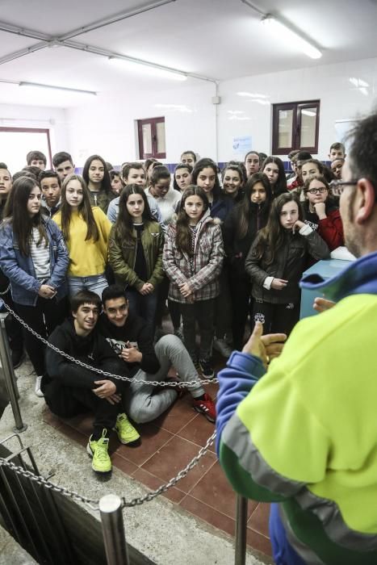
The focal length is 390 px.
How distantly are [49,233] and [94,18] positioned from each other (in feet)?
11.5

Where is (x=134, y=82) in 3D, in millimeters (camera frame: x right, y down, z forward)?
(-1270, -4693, 9062)

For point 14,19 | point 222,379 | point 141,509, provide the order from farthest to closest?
point 14,19
point 141,509
point 222,379

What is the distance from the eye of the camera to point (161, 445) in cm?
268

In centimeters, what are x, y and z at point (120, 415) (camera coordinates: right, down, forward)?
(-49, 96, 278)

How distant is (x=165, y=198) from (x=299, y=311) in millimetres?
1973

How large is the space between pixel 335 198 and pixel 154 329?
2112 millimetres

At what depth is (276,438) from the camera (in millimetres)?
735

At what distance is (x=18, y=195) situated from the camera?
10.0 feet

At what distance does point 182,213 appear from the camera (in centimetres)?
339

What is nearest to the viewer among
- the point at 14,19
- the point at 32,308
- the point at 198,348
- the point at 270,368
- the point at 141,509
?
the point at 270,368

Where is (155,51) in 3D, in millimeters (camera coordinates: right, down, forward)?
(-551, -3849, 6422)

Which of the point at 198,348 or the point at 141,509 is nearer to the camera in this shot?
the point at 141,509

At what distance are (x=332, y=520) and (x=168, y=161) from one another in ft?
33.2

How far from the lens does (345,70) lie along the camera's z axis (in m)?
7.16

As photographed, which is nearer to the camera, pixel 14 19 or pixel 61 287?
pixel 61 287

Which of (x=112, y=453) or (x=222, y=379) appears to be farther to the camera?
(x=112, y=453)

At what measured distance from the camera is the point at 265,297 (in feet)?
11.1

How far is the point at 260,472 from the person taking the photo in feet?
2.52

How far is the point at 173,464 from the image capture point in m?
2.51

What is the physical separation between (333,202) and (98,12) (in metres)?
3.81

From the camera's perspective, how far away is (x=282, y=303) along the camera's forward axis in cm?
332

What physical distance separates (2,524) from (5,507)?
0.25 m
